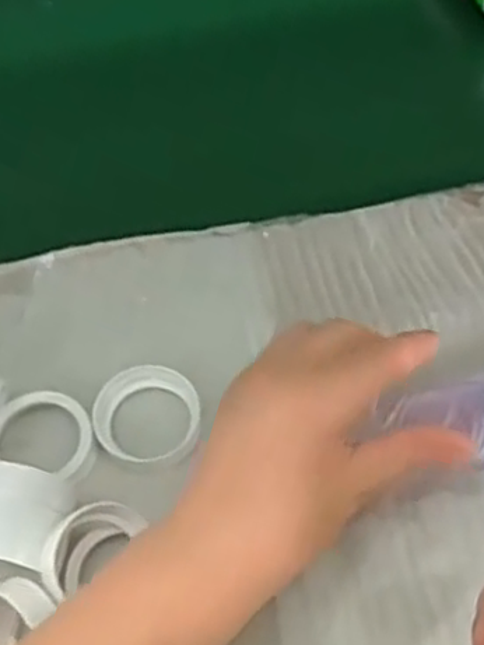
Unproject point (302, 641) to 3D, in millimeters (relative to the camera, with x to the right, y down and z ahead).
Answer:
(27, 146, 373)

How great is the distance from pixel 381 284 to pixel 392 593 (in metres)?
0.176

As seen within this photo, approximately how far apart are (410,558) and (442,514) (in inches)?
1.13

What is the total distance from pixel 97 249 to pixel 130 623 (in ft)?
0.847

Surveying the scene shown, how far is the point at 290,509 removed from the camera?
1.050 ft

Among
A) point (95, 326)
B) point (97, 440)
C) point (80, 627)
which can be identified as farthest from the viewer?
point (95, 326)

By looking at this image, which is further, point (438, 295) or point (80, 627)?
point (438, 295)

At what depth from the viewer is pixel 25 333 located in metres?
0.477

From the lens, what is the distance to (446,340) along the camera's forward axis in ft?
1.485

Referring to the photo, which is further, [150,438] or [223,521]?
[150,438]

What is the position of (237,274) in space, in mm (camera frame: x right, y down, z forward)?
(-2, -25, 487)

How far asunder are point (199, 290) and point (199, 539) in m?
0.198

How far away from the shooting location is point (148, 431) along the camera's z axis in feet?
1.452

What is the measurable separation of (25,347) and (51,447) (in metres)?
0.064

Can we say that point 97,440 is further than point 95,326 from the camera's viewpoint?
No

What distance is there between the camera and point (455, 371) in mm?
442

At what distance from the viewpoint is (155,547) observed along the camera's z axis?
0.315 meters

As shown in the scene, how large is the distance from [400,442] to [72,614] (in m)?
0.148

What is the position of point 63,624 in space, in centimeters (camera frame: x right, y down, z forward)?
(-6.6, 11.1, 30.5)

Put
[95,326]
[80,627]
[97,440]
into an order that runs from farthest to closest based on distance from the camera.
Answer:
[95,326], [97,440], [80,627]

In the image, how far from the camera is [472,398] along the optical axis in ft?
1.414

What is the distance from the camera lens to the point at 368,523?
0.403m

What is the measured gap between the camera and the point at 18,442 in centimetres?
43.7
